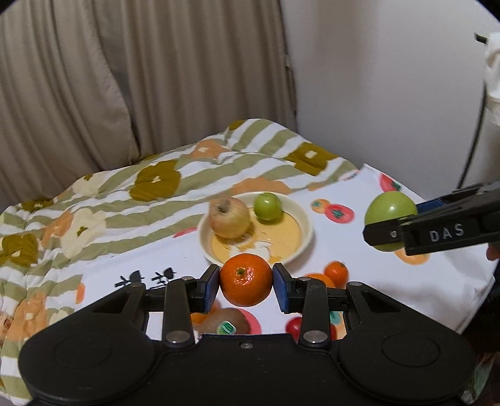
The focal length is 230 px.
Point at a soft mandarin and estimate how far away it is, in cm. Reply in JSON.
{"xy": [245, 282], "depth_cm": 13.5}
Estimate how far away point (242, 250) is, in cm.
39.5
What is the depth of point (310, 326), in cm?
6.7
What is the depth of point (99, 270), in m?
0.403
